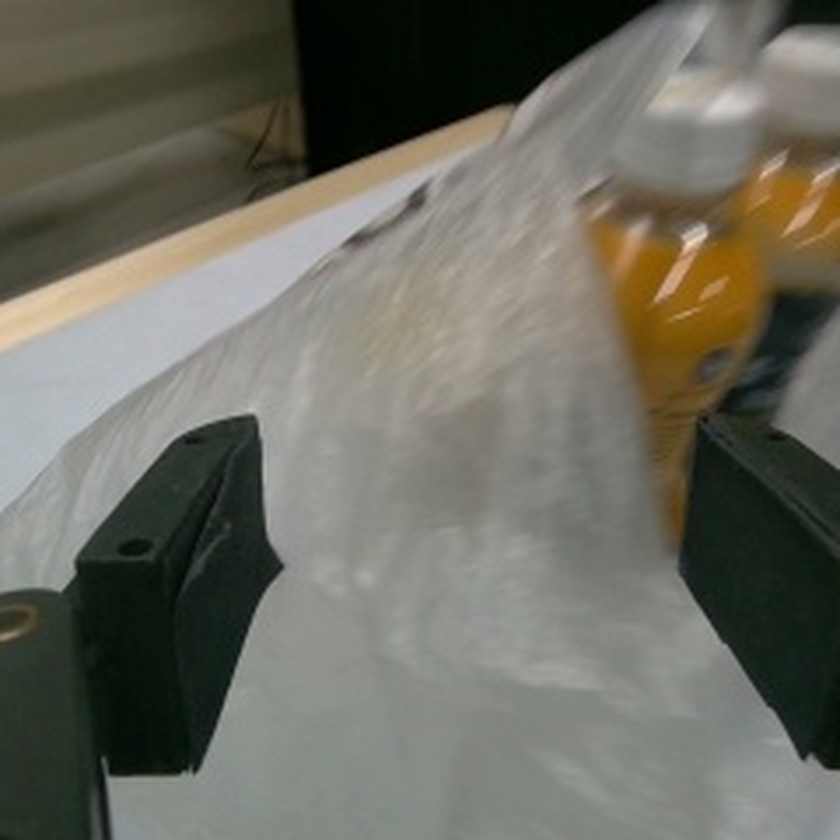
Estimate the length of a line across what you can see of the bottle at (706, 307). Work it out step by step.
Real span ≈ 3.6 cm
Edge pixels: (616, 309), (763, 306)
Span in the image = √((763 − 616)² + (309 − 306)²) = 147 px
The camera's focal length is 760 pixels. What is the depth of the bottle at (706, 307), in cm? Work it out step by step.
Depth = focal length × real span ÷ span in the image = 760 × 3.6 ÷ 147 = 18.6 cm
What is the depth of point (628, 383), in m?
0.185
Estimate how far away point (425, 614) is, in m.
0.250
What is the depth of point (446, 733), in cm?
22.6
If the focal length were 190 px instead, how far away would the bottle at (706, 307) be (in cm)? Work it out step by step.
Depth = focal length × real span ÷ span in the image = 190 × 3.6 ÷ 147 = 4.7 cm
